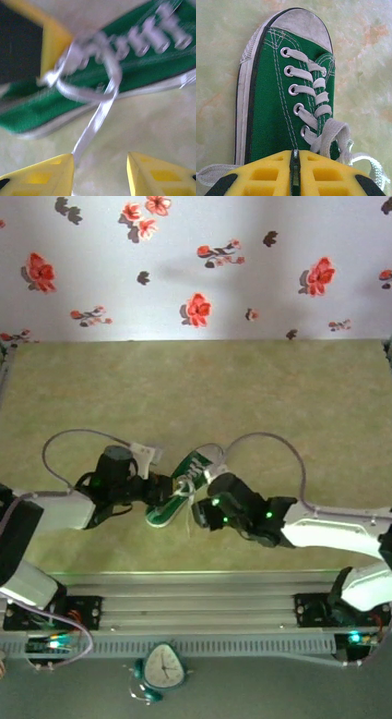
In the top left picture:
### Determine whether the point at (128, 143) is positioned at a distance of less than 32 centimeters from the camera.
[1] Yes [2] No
[1]

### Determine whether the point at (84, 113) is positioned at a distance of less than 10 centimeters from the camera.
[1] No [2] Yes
[1]

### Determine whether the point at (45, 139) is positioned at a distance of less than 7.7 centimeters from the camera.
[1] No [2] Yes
[1]

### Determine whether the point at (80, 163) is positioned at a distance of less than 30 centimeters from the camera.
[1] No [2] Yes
[2]

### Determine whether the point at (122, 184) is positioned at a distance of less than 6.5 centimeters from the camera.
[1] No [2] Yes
[1]

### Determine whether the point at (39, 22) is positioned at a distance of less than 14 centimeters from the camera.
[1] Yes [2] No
[1]

